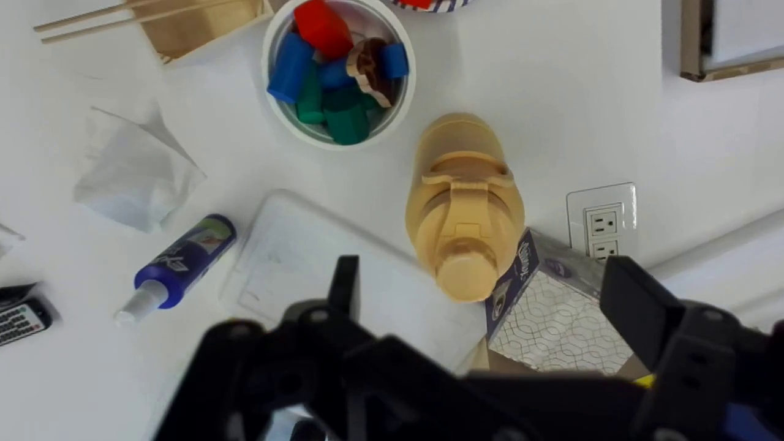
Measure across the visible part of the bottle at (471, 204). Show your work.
Actual size ~ 8.2 cm
Opposite edges: (406, 230), (517, 187)
Apparent size = sqrt((517 - 406)**2 + (230 - 187)**2) = 119 px
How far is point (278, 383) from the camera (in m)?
0.113
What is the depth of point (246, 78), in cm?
49.8
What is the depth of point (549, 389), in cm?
9.2
